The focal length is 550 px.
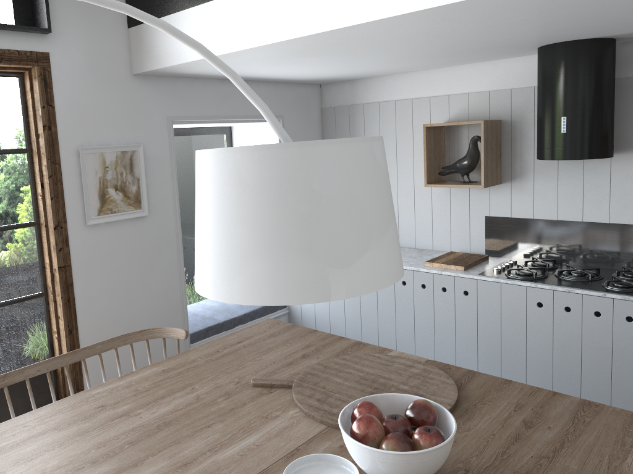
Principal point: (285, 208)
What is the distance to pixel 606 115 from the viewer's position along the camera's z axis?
3123 millimetres

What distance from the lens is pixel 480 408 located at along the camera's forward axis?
1.84m

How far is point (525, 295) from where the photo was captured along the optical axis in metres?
3.29

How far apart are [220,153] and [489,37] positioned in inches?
90.1

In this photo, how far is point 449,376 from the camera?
2050 millimetres

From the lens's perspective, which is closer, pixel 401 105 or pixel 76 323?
pixel 76 323

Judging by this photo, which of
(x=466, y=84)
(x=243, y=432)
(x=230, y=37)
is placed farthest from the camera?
(x=466, y=84)

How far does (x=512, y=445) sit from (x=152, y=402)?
123cm

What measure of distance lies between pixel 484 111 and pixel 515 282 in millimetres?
1279

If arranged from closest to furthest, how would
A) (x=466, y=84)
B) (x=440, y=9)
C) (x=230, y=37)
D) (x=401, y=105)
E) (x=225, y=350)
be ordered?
(x=440, y=9) < (x=225, y=350) < (x=230, y=37) < (x=466, y=84) < (x=401, y=105)

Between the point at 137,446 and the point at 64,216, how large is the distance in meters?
1.85

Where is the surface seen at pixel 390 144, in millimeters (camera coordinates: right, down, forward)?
(858, -520, 4454)

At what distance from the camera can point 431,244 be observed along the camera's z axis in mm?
4318

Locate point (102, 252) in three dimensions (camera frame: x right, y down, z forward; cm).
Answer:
(-114, 28, 341)

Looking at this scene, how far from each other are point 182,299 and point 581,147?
2723 millimetres

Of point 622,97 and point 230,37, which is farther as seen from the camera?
point 622,97

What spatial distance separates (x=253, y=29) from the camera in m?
2.71

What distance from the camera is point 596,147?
3129 millimetres

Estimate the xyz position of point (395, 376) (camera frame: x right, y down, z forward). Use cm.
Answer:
(42, 64, 208)

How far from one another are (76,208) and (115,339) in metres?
1.05

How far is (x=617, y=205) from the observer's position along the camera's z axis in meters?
3.40

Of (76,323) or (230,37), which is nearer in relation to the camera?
(230,37)

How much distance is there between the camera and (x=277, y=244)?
0.97 m
